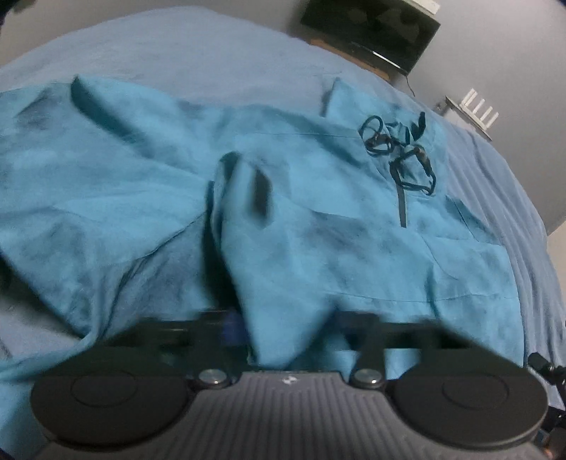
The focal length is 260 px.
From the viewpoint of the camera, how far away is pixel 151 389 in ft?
0.163

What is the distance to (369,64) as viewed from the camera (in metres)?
1.337

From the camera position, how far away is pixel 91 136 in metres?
0.208

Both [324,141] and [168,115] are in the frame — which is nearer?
[168,115]

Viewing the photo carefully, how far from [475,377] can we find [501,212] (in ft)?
2.481

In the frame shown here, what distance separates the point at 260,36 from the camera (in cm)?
61.6

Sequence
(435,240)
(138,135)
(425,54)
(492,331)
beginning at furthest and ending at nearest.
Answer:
(425,54), (435,240), (492,331), (138,135)

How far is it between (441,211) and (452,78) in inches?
60.32

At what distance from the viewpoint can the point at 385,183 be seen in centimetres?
41.7

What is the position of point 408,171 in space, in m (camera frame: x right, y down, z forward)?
(0.219, -0.124, 0.442)

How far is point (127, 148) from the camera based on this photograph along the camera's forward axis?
20.8cm

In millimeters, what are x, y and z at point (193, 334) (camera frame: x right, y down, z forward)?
(-33, 33, 81)

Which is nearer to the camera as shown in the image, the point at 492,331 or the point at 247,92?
the point at 492,331

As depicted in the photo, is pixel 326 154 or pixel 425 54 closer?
pixel 326 154

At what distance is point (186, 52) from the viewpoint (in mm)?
423

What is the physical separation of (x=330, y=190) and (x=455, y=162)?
53.0 cm

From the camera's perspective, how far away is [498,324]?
31.7 cm

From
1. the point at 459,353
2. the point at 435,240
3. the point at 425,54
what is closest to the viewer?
the point at 459,353

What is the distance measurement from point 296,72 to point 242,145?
0.355 m

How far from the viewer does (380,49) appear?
1.269m

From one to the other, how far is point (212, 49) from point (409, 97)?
26.37 inches

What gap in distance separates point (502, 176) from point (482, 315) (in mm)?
678

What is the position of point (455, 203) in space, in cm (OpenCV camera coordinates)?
(32.9, -6.9, 44.7)
